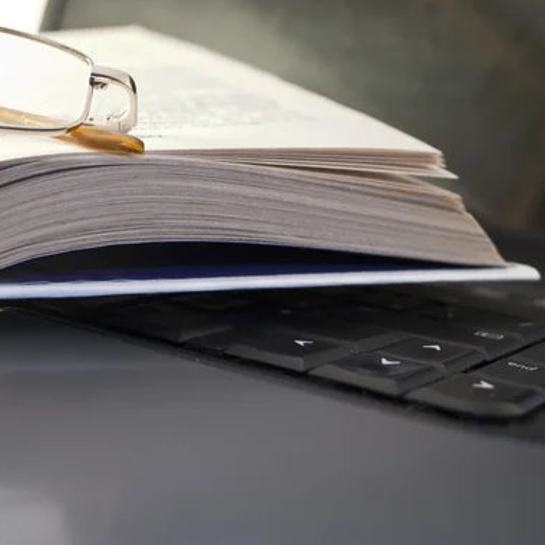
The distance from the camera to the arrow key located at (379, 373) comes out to 212 millimeters.
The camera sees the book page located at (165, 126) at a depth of 265 millimeters.
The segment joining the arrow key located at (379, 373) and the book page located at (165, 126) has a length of 77 millimeters.
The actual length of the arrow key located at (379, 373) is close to 20 millimeters.
